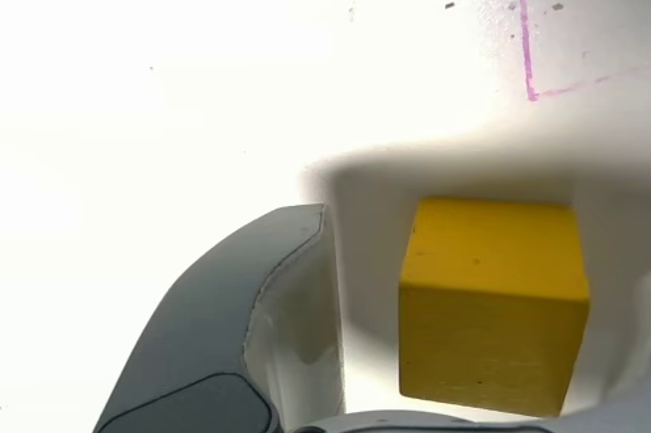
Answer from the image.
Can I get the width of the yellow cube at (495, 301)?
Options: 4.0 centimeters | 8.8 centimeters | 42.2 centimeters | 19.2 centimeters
4.0 centimeters
